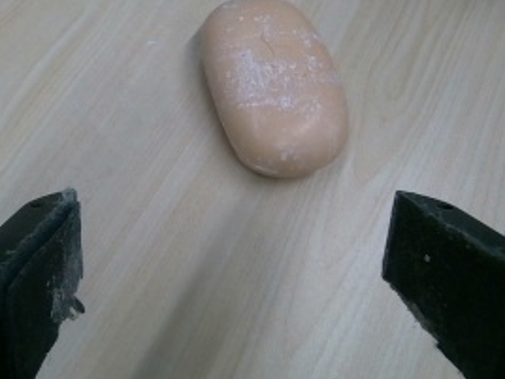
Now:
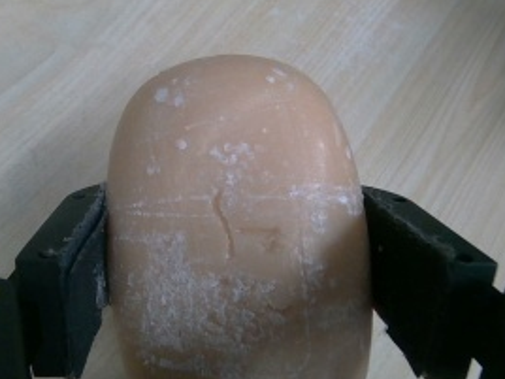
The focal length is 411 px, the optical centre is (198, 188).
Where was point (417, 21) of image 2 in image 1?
out of view
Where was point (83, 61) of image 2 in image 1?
[106, 13]
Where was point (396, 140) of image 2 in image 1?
[381, 17]
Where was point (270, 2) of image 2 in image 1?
out of view
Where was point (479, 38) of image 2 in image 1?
out of view
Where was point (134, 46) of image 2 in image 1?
out of view
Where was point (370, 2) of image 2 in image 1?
out of view
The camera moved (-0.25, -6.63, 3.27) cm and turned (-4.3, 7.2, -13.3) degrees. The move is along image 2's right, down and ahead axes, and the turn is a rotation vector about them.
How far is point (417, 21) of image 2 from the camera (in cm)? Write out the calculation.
Match in image 1: out of view, so can't triangulate
Depth by eye ≈ 22.7 cm
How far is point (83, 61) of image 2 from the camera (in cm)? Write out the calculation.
Match in image 1: (106, 13)
Lens distortion: small
Corrected for the turn = (106, 13) rotated by (4.3, -7.2, 13.3) degrees = (96, -55)
Shift in y = -55 − 61 = -116 px
Pixels from centre = -55 − 188 = -243 px
Depth = (focal length × move down − pixels from centre × move ahead) / shift = (411 × (-6.63) − (-243) × 3.27) / (-116) = (-2724.93 − (-794.61)) / (-116) = -1930.32 / (-116) = 16.6 cm
